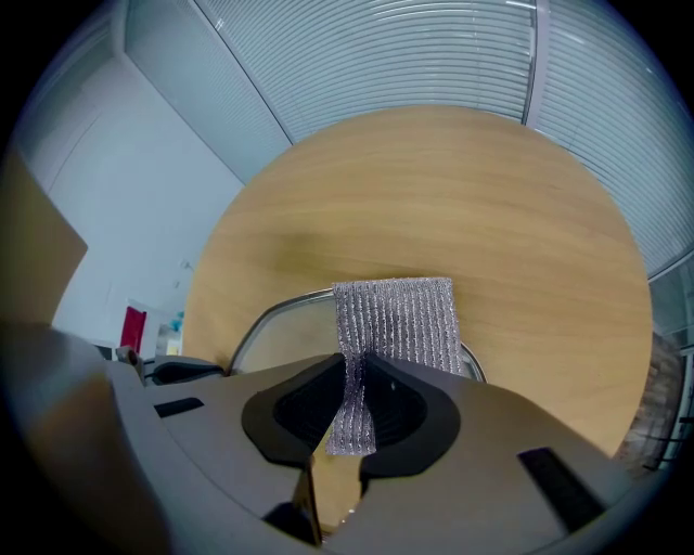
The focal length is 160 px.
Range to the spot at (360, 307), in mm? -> approximately 117 mm
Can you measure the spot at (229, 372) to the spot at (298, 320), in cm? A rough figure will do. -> approximately 14 cm
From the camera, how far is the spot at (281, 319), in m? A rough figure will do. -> approximately 0.18 m
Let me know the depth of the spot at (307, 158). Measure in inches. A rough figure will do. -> approximately 14 in
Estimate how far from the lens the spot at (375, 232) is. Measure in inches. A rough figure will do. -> approximately 8 in
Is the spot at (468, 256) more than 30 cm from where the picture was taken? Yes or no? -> no
